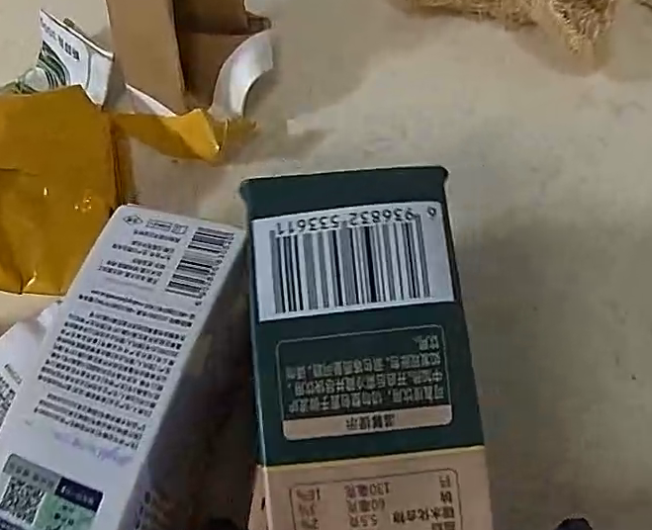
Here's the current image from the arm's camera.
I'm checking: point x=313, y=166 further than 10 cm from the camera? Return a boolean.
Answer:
true
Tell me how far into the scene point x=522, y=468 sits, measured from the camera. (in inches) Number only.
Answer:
5.2
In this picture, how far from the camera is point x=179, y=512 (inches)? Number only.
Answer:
4.6
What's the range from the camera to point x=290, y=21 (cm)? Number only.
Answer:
22.0
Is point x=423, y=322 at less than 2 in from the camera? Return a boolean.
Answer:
false
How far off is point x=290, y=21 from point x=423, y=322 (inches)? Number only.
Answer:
6.3
